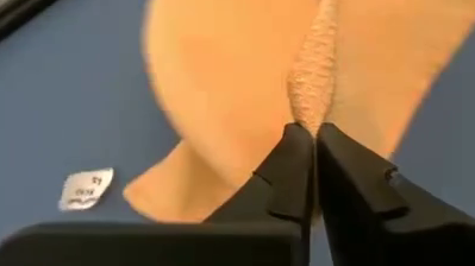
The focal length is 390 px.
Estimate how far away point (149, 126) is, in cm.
38.7
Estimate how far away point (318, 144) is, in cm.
9.5
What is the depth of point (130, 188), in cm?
36.3
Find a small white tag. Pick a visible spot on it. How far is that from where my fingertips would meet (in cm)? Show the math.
Where the fingertips would meet: at (310, 148), depth ≈ 11.0 cm
Small white tag: at (86, 189), depth ≈ 35.5 cm
Forward = object depth − fingertip depth = 35.5 − 11.0 = 24.5 cm
Right of the fingertips ≈ -18.4 cm
Down from the fingertips ≈ 8.1 cm
Distance = √(forward² + right² + down²) = √(24.5² + (-18.4)² + 8.1²) = 31.7 cm
